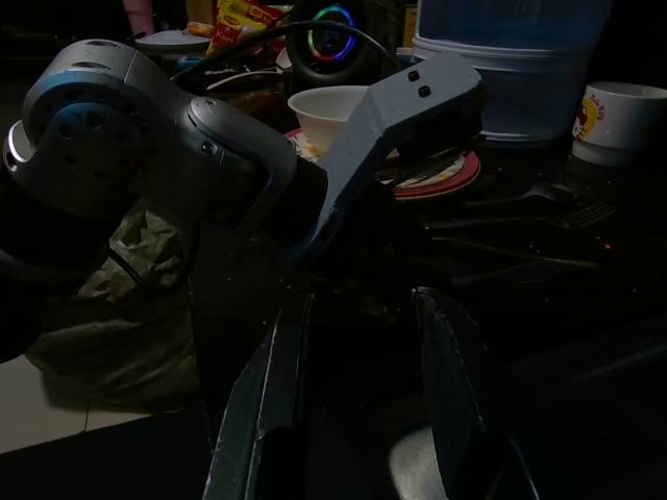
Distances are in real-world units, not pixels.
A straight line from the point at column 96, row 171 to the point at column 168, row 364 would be 0.964 m long.
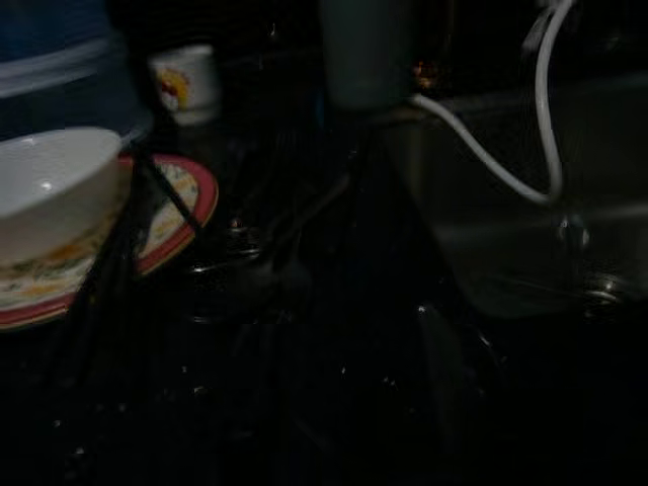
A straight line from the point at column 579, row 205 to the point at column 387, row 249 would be 0.471 m long.
